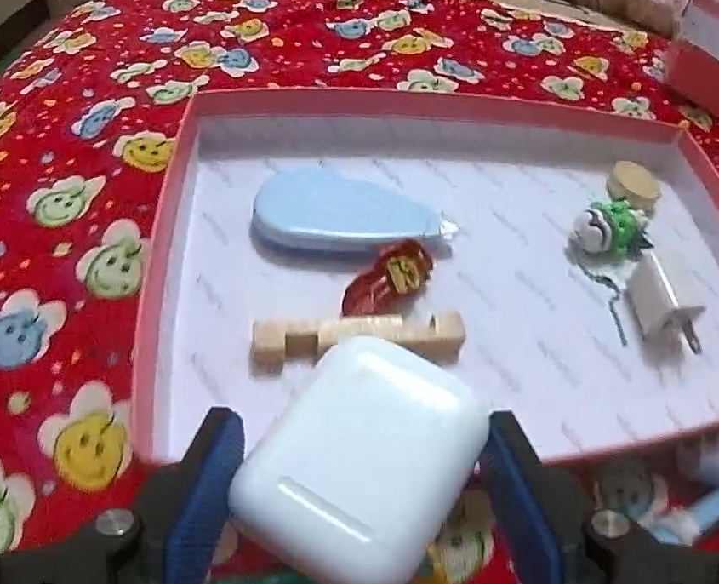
Under 0.47 m from the camera, the red toy car at pixel (388, 280)? Answer in JSON. -> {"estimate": true}
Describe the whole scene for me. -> A shallow box with a white interior and pink rim sits on a red fabric printed with smiling flowers. Inside are a light blue teardrop-shaped item, a small dark red item, a notched wooden piece, a green-and-white toy with a chain, a round wooden piece and a white plug adapter. In the foreground, the gripper's two blue-padded fingers hold a glossy white case.
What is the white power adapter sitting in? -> It's in the shallow box with the pink rim.
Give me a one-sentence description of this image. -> A gripper holds a rounded white case above a shallow pink-edged box containing a few small objects, on a red cloth with a smiley flower print.
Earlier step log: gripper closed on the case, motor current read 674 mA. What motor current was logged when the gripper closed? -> 674 mA
